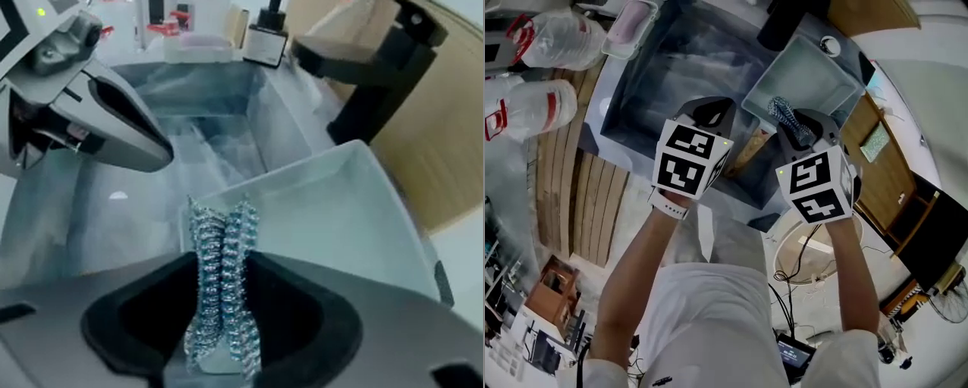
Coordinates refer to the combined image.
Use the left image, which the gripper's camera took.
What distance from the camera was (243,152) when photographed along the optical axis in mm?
371

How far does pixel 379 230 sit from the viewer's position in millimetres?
158

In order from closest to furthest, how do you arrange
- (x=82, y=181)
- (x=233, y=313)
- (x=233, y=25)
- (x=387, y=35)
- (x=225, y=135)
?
(x=233, y=313) → (x=387, y=35) → (x=82, y=181) → (x=225, y=135) → (x=233, y=25)

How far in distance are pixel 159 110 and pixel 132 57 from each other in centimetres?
11.9

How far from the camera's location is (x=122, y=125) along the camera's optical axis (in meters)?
0.119

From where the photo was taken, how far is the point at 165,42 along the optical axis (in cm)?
24.3

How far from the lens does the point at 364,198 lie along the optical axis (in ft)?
0.552

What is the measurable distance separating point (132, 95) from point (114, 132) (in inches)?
2.36

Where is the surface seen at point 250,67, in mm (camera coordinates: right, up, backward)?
(21, 232, -307)

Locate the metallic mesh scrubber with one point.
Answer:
(220,276)

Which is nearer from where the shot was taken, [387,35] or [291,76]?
[387,35]

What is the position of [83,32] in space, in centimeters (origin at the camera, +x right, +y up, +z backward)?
(-10.4, 10.2, -7.5)

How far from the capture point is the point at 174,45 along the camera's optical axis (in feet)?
0.797

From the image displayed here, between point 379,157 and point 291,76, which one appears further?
point 291,76

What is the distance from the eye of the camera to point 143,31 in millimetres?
796

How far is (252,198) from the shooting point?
0.675ft

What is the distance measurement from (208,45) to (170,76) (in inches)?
3.43

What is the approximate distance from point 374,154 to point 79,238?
1.429 feet
